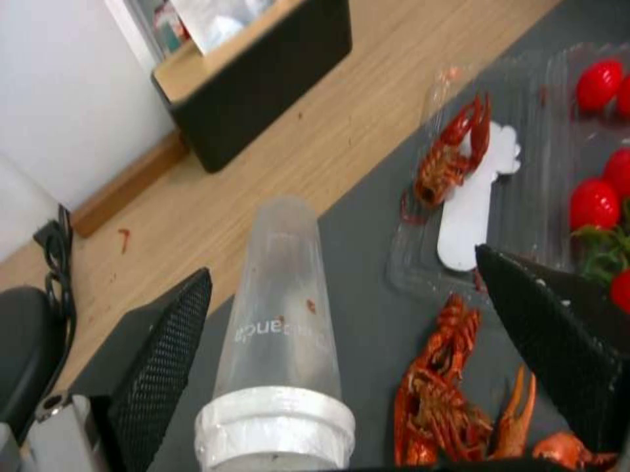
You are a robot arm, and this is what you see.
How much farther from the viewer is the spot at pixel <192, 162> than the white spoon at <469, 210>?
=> roughly 15.0 centimetres
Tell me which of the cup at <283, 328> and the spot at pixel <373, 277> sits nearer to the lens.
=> the cup at <283, 328>
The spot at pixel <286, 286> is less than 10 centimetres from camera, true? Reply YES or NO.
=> NO
